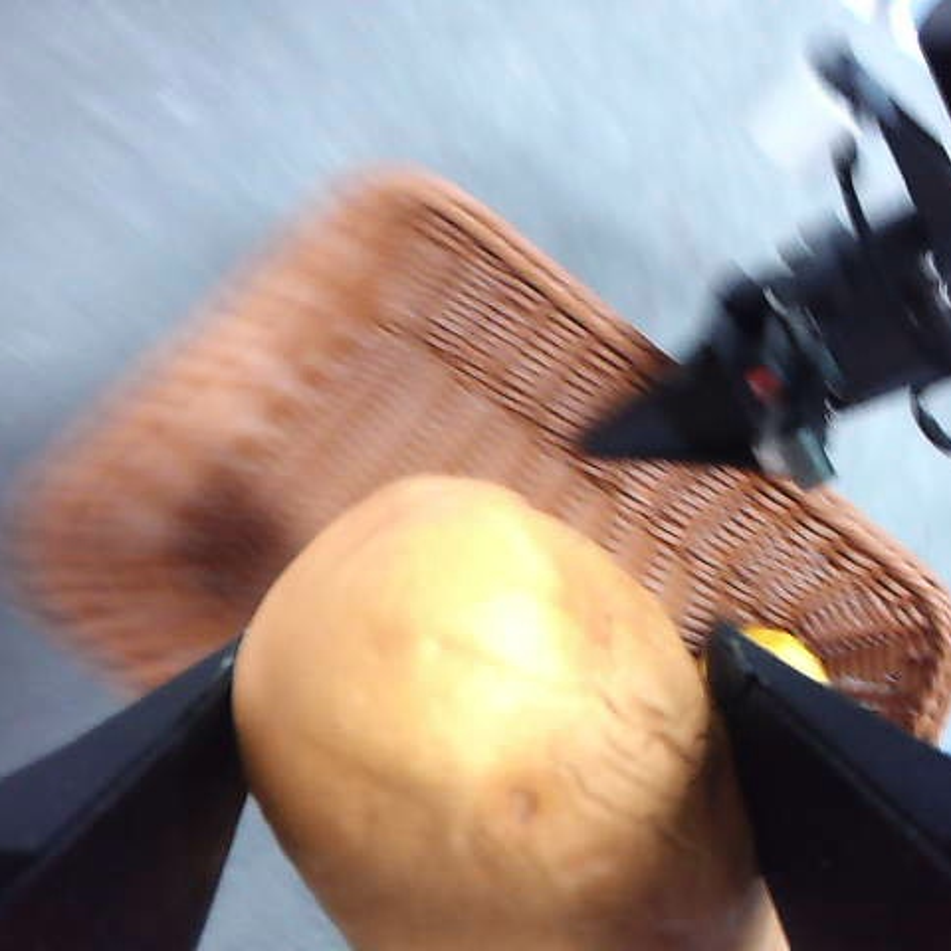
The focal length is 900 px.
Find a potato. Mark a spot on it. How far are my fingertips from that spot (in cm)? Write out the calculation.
Where the fingertips would meet: at (487, 659), depth ≈ 13.3 cm
Potato: at (484, 736), depth ≈ 9.1 cm
Forward = object depth − fingertip depth = 9.1 − 13.3 = -4.2 cm
Right of the fingertips ≈ 0.0 cm
Down from the fingertips ≈ -0.1 cm
Distance = √(forward² + right² + down²) = √((-4.2)² + 0.0² + (-0.1)²) = 4.2 cm
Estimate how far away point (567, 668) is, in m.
0.10
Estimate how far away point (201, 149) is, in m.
0.49
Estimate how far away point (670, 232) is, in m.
0.56
